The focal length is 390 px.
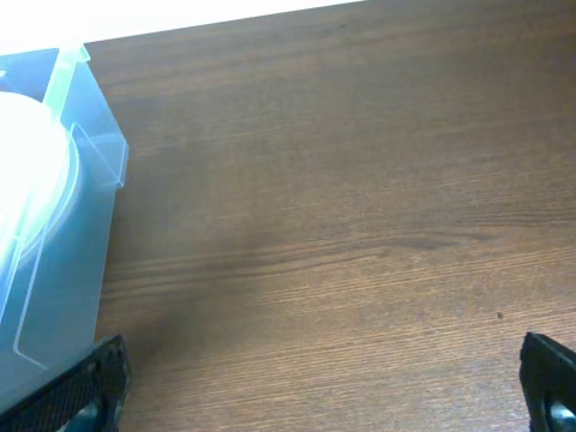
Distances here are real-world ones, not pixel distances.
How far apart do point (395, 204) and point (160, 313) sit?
0.237 m

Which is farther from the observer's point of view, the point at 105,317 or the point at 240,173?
the point at 240,173

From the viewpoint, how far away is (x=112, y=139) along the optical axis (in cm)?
41.7

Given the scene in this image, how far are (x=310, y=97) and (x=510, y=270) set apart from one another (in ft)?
0.956

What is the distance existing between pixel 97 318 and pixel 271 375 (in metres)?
0.163

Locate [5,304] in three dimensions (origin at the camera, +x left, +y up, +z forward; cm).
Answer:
(15.7, -4.9, 22.8)

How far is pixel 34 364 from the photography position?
0.840 feet

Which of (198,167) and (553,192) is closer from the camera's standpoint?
(553,192)

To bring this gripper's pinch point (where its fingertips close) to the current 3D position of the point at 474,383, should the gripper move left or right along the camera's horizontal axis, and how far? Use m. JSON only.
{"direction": "right", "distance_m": 0.133}

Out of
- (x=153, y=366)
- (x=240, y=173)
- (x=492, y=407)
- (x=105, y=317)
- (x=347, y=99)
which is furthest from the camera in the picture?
(x=347, y=99)

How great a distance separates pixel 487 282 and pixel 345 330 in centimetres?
12.9

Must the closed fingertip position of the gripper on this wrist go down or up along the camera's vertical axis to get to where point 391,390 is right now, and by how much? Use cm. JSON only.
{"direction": "down", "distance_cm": 9.6}

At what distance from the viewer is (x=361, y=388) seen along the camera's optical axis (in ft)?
0.952

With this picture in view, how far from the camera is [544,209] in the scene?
0.349 meters

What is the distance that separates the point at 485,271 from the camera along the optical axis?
1.064 ft

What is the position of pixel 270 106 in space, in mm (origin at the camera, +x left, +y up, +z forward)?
(20, 132, 470)

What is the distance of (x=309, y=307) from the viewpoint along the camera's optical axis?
12.97 inches

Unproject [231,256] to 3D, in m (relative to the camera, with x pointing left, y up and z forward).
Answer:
(0.052, -0.037, 0.366)

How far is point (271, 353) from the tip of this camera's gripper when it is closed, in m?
0.232

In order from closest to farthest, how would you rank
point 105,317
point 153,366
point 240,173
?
point 153,366 < point 105,317 < point 240,173

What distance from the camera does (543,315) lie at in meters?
0.299

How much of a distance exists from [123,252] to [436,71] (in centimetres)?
41.3

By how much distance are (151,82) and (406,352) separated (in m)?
0.450

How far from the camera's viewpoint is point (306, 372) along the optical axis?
30.2cm

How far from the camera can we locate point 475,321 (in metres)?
0.304

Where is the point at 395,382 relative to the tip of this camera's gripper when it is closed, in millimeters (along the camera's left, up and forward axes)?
(-75, -91, 194)

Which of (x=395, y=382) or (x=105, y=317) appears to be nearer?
(x=395, y=382)
